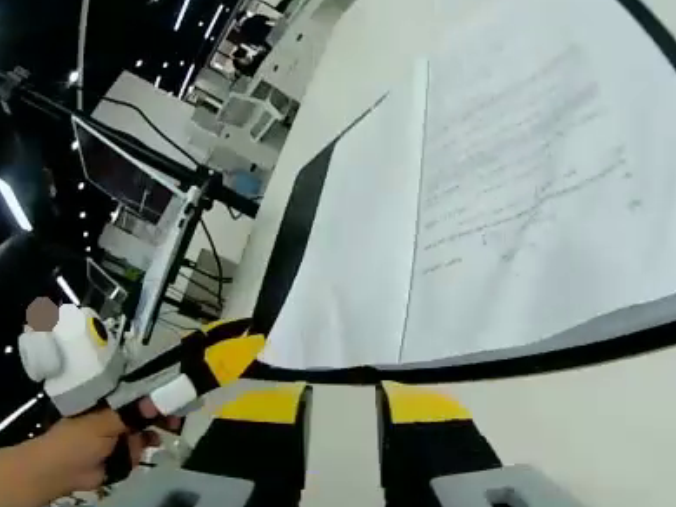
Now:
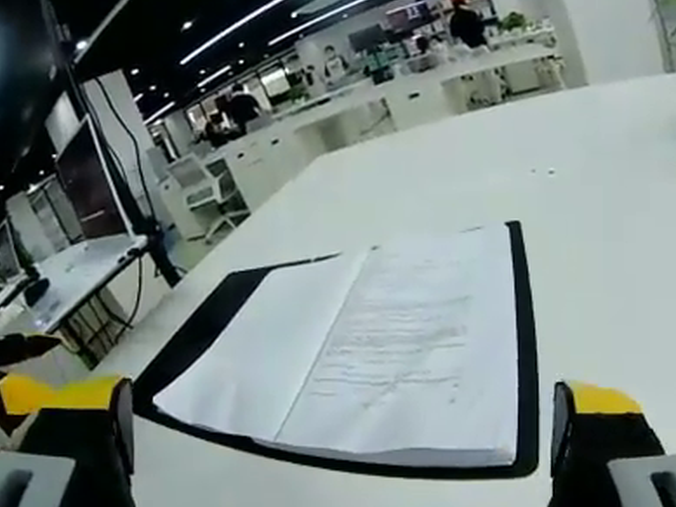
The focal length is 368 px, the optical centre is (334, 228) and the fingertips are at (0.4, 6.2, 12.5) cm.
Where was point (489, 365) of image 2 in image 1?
[658, 125]
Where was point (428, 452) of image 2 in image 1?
[631, 312]
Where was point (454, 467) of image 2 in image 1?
[675, 322]
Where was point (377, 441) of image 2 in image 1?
[547, 318]
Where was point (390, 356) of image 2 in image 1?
[511, 171]
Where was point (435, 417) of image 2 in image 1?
[620, 240]
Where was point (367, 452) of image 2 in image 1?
[537, 340]
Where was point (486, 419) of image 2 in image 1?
out of view
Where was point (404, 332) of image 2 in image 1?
[514, 129]
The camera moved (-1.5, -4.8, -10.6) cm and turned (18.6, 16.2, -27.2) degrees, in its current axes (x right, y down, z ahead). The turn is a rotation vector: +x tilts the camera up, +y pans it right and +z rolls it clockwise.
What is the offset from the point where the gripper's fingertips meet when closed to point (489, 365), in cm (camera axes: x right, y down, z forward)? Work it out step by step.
Match in image 1: (658, 125)
Lens distortion: too large to triangulate
Depth ~ 25.0 cm
Right of the camera ~ 11.9 cm
Down from the camera ~ 10.5 cm
Offset = (right, down, depth) - fingertips = (11.9, 10.5, 25.0) - (0.4, 6.2, 12.5) = (11.5, 4.3, 12.5) cm
Is that point where the fingertips would close? no
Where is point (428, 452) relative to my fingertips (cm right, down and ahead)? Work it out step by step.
Match in image 1: (631, 312)
Lens distortion: too large to triangulate
Depth ~ 20.2 cm
Right of the camera ~ 6.1 cm
Down from the camera ~ 14.6 cm
Offset = (right, down, depth) - fingertips = (6.1, 14.6, 20.2) - (0.4, 6.2, 12.5) = (5.7, 8.4, 7.7) cm
Is that point where the fingertips would close? no
